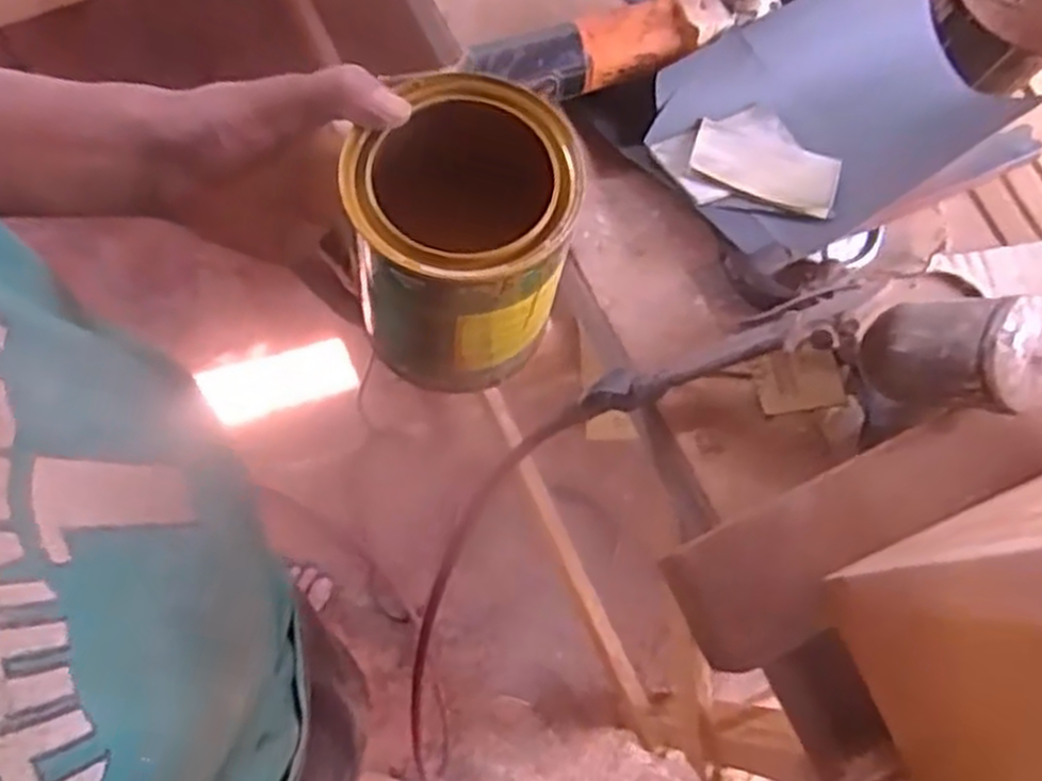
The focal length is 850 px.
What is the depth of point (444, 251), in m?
0.369
